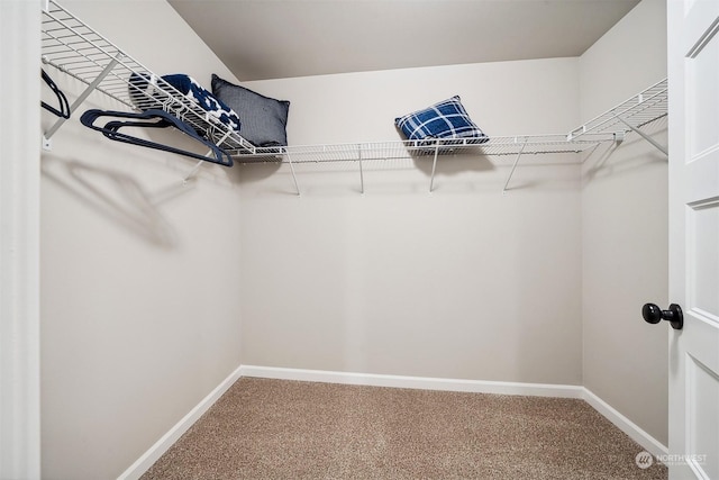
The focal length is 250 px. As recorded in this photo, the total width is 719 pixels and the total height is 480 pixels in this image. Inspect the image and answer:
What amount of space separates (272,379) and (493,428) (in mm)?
1431

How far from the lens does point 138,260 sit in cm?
110

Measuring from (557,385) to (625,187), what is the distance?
49.6 inches

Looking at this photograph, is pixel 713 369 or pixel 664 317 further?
pixel 664 317

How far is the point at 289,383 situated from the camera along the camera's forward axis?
1771 mm

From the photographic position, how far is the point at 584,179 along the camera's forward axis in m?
1.58

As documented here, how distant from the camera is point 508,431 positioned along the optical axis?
1.35 m

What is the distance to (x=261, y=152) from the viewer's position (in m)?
1.67

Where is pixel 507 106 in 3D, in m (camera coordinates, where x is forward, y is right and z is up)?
(1.66, 0.97, 0.88)

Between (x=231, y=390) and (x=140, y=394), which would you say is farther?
(x=231, y=390)

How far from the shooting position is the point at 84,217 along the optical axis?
91 centimetres

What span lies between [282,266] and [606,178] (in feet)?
6.82

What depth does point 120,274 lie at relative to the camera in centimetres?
103

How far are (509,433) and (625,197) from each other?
4.55ft

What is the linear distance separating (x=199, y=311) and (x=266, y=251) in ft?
1.87

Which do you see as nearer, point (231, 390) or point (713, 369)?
point (713, 369)

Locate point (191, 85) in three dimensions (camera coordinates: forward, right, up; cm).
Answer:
(106, -71, 65)

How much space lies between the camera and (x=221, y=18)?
1.33 meters

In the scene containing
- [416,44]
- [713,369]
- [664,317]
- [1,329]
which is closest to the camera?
[1,329]

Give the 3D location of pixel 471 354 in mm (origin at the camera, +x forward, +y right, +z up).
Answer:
(1699, 753, -772)

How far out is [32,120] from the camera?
38 centimetres

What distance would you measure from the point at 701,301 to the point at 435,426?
1.23 metres

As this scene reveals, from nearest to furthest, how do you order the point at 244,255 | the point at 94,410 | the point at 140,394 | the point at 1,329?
1. the point at 1,329
2. the point at 94,410
3. the point at 140,394
4. the point at 244,255
